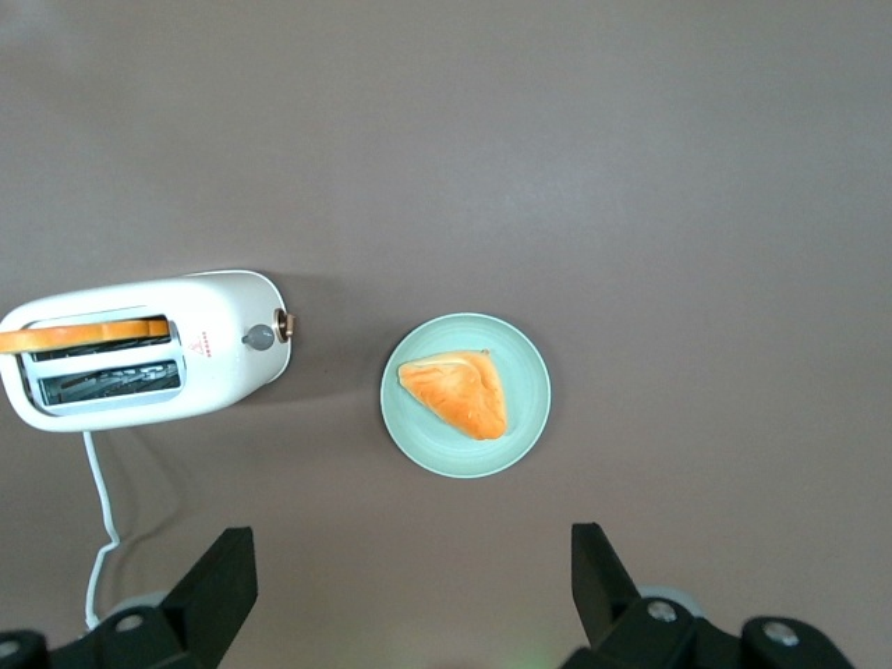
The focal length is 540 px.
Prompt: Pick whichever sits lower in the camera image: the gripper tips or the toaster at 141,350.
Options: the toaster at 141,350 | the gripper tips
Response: the gripper tips

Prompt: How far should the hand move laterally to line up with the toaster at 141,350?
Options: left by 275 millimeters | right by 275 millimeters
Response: left by 275 millimeters

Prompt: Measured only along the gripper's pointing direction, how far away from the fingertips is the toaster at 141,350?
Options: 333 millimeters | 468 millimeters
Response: 333 millimeters

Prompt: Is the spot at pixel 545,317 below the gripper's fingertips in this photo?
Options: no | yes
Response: no

